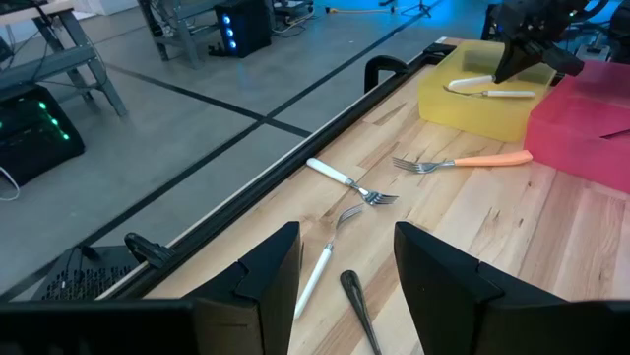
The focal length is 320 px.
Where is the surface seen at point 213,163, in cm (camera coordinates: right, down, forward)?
(-63.8, -10.5, 193.1)

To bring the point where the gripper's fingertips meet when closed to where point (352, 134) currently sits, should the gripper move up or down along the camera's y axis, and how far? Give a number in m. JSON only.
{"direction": "up", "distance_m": 0.101}

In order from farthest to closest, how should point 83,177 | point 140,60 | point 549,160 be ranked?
point 140,60
point 83,177
point 549,160

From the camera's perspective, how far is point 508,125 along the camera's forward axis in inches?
19.27

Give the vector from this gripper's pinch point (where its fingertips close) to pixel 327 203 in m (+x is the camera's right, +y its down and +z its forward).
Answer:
(0.003, 0.013, 0.337)

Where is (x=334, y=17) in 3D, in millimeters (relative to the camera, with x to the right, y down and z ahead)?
(193, -1976, 3844)

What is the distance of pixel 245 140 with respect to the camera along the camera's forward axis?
2.067 metres

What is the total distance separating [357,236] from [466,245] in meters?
0.127

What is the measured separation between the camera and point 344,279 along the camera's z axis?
1.157ft

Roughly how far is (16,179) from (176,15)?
1784 mm

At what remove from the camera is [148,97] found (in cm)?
274.2

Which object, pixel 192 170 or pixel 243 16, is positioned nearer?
pixel 192 170

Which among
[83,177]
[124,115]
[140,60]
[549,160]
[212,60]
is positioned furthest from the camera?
[140,60]

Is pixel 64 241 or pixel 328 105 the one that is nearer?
pixel 64 241

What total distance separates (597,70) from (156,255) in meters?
0.754

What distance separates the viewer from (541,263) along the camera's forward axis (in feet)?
1.130

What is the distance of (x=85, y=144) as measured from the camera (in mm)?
2271

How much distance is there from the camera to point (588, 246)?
1.165 ft

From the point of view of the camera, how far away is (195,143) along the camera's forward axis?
2.117 m

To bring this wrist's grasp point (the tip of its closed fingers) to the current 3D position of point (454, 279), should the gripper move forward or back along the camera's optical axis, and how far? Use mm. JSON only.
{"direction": "back", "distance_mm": 42}

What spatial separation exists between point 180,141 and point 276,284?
230.4 cm

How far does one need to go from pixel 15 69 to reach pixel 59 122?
370mm

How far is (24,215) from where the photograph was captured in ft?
5.842

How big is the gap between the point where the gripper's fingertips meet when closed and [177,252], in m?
0.340

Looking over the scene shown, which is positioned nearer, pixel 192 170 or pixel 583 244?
pixel 583 244

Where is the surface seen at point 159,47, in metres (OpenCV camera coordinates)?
(-1.659, -1.388, 3.310)

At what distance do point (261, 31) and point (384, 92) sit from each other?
115.38 inches
